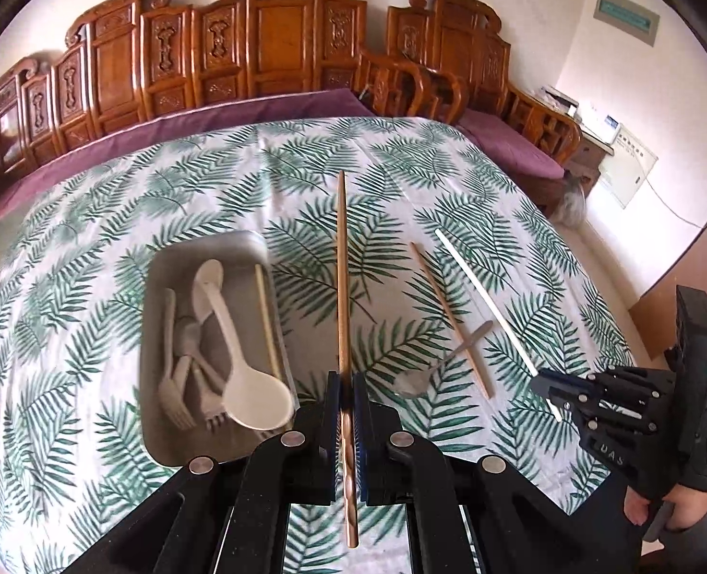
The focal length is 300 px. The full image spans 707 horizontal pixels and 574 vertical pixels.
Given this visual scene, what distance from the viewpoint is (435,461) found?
67mm

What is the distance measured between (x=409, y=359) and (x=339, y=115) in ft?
2.876

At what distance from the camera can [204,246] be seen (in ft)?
0.885

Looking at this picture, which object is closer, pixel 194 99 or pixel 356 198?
pixel 356 198

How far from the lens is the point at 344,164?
466 millimetres

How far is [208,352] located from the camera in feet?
0.802

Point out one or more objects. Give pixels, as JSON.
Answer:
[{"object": "brown chopstick", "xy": [342, 270]}]

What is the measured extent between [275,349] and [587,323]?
16.95 inches

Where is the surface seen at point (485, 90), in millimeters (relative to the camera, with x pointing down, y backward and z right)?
(-1032, -1174, 687)

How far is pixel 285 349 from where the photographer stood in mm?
262

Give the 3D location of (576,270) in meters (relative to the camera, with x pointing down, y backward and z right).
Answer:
(-0.036, -0.406, 0.386)

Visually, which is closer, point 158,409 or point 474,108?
point 158,409

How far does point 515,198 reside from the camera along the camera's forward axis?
0.500m

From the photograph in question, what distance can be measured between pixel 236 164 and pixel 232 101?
0.755 m

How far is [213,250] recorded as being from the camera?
0.276 meters

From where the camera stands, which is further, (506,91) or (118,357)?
(506,91)

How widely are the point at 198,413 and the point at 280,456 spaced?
0.622ft

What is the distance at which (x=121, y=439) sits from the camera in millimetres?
180
